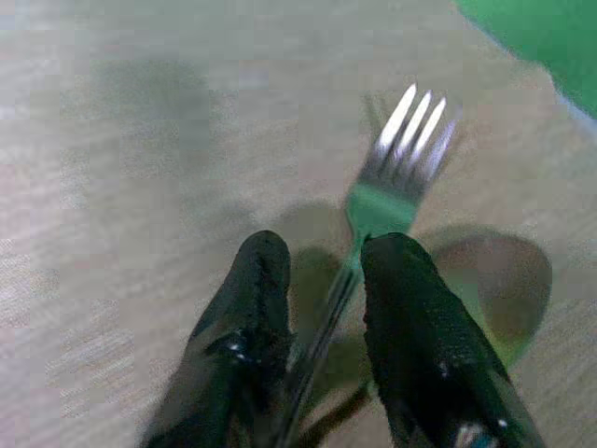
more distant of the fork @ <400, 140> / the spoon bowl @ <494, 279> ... the fork
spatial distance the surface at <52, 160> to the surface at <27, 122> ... 0.8 in
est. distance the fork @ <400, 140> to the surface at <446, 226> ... 1.6 in
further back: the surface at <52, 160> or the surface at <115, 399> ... the surface at <52, 160>
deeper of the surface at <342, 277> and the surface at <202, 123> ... the surface at <202, 123>
